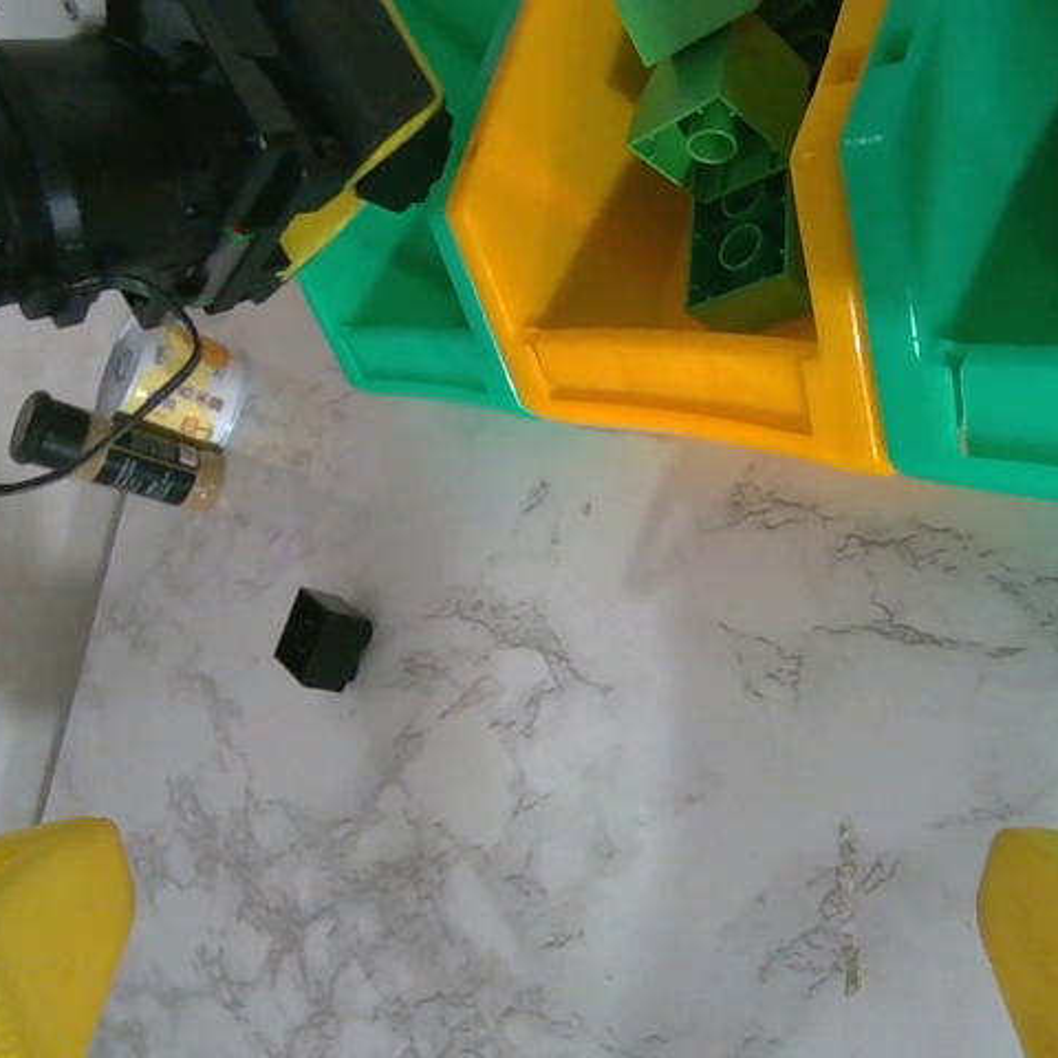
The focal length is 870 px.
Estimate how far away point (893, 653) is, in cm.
19.6
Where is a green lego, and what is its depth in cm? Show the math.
Location: (719, 111)
Opposite edges: (641, 158), (807, 71)
Apparent size = √((807 − 641)² + (158 − 71)²) = 187 px
Physical size ≈ 4.6 cm
Depth = focal length × physical size ÷ apparent size = 870 × 4.6 ÷ 187 = 21.4 cm
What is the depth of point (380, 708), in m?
0.334
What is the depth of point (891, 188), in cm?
13.9
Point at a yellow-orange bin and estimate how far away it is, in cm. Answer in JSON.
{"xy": [567, 230], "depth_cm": 25.4}
